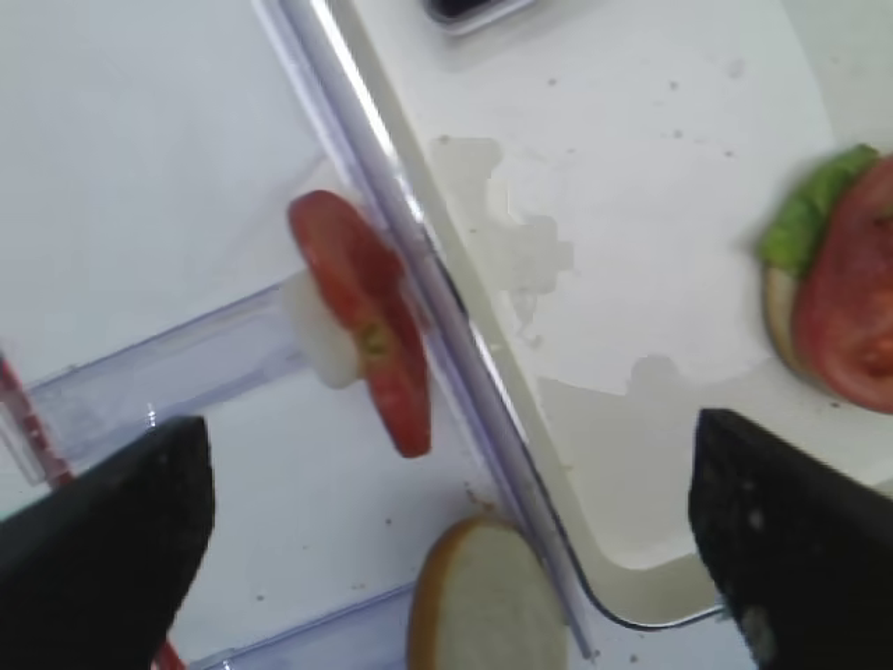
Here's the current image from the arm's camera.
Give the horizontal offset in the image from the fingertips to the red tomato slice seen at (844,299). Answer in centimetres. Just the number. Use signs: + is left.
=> -13.8
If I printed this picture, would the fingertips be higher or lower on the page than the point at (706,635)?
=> higher
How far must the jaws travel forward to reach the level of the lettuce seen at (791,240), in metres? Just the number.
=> 0.134
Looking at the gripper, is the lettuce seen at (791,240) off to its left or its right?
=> right
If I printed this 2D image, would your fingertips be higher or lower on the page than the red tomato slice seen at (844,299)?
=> lower
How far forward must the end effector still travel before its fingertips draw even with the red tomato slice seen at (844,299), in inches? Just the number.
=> 4.7
